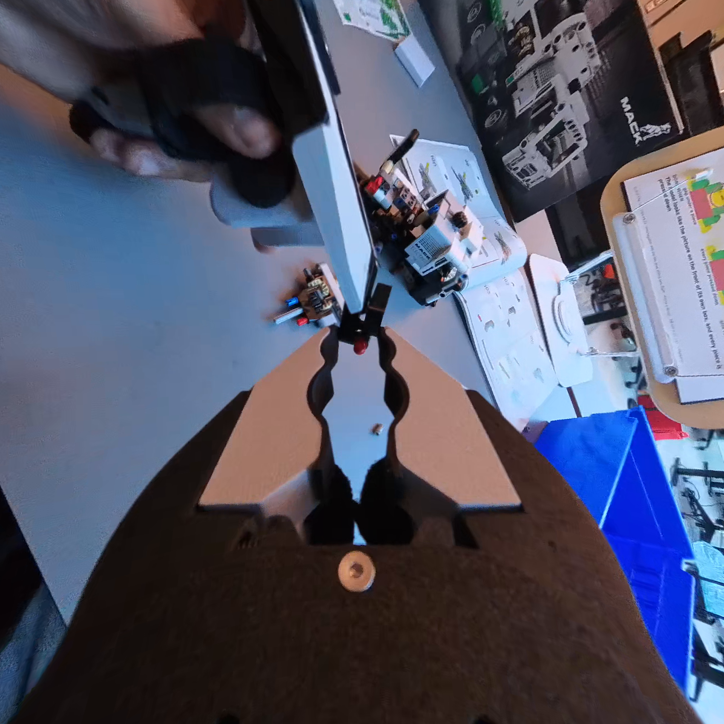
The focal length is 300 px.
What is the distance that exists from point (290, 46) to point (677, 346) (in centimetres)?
49.0

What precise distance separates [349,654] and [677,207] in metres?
0.55

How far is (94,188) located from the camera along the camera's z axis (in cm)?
17.0

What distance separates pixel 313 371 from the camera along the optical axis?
0.10 meters

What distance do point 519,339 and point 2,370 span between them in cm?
47.9

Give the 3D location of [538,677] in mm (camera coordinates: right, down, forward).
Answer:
(23, 41, 39)

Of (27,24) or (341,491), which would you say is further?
(341,491)

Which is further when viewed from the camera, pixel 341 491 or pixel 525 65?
pixel 525 65

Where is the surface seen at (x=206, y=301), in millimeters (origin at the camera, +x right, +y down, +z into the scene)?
(-99, -39, 194)

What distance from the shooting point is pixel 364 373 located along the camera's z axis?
0.26 meters

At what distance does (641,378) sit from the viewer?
3.41 m

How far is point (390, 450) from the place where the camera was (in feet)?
0.25

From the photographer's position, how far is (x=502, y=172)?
47.3 centimetres

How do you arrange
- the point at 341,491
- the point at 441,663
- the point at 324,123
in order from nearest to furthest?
the point at 441,663 → the point at 324,123 → the point at 341,491

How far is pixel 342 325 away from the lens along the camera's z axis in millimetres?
141

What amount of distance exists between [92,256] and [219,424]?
0.15 m

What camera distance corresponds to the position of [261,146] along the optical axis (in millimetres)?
113

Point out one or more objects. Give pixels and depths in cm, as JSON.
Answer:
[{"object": "open instruction booklet", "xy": [505, 325], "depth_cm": 40.5}, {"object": "half built white truck model", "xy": [427, 243], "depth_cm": 25.9}, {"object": "red pin", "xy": [360, 347], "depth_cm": 14.3}, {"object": "lego box", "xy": [548, 90], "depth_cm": 39.6}]
